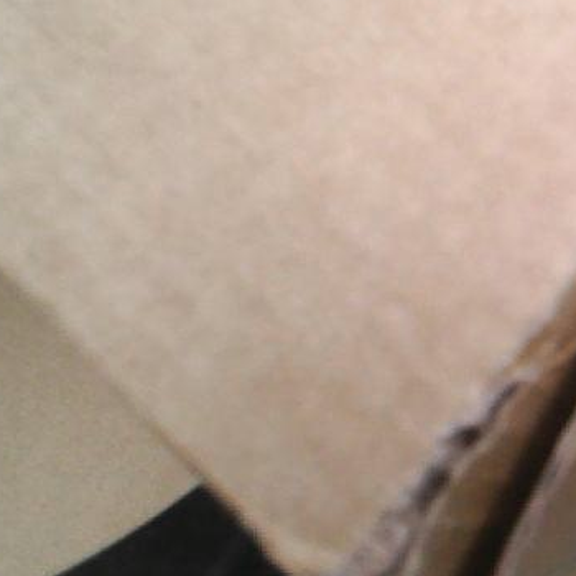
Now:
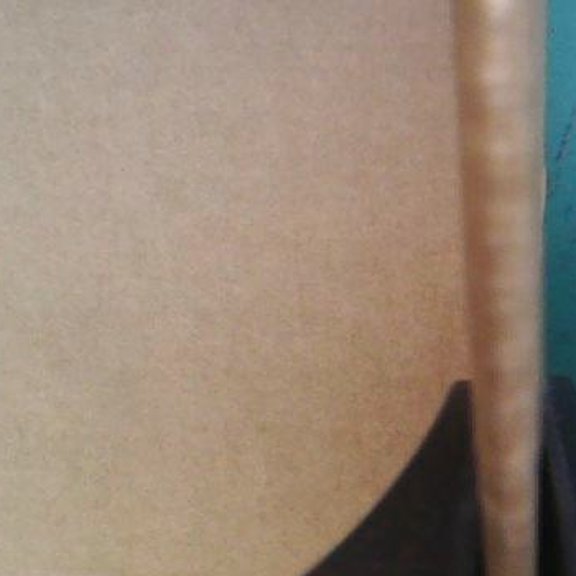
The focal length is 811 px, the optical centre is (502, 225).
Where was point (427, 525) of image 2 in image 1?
on the gripper
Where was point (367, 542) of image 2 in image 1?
on the gripper
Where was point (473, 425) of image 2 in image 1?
on the gripper
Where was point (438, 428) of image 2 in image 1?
on the gripper
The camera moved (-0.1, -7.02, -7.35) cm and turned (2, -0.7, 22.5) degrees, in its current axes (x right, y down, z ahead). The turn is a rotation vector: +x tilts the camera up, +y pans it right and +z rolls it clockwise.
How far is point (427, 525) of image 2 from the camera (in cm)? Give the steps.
Same point in image 1: it moves with the camera, so can't triangulate
Depth ≈ 8.0 cm
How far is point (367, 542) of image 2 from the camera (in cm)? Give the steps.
Same point in image 1: it moves with the camera, so can't triangulate
Depth ≈ 7.8 cm
